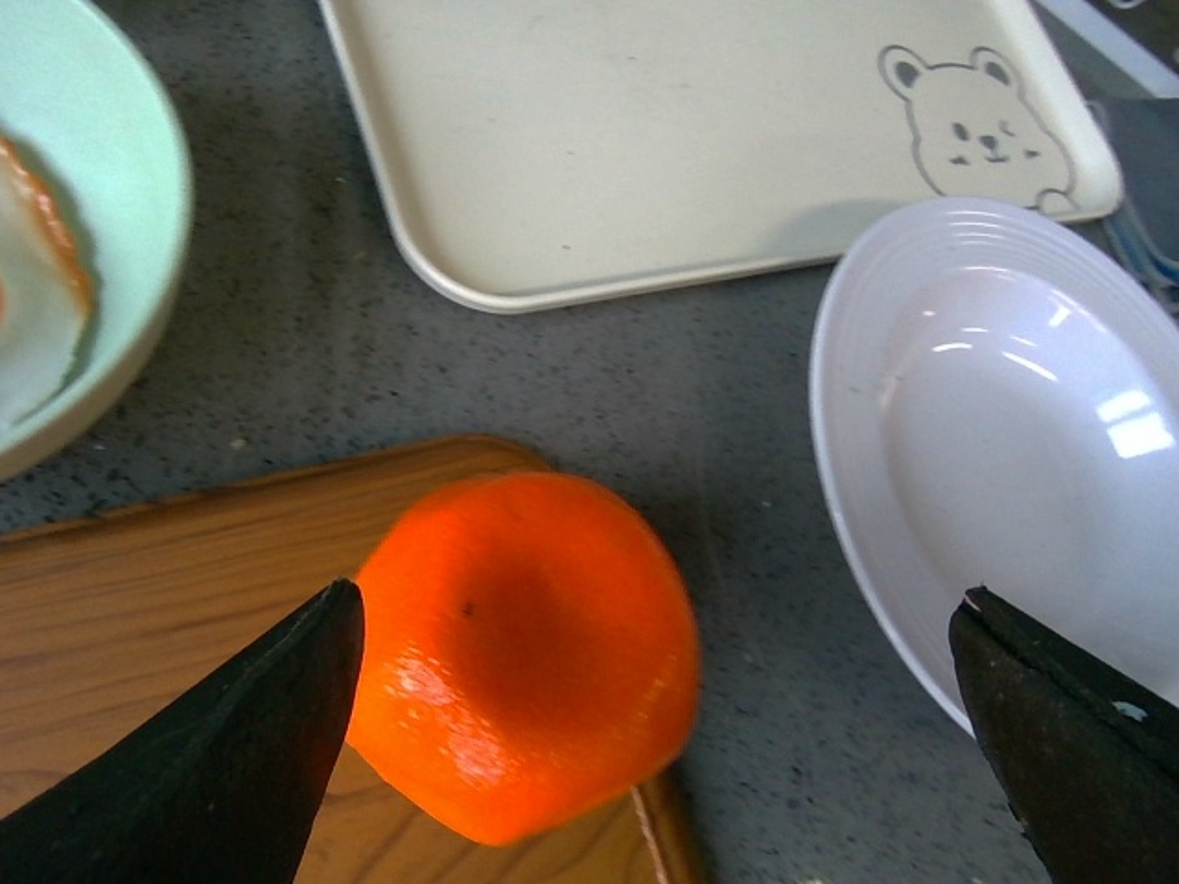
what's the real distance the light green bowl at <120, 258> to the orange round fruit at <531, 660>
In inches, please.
5.9

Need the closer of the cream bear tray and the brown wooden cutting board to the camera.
brown wooden cutting board

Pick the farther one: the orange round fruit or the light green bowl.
light green bowl

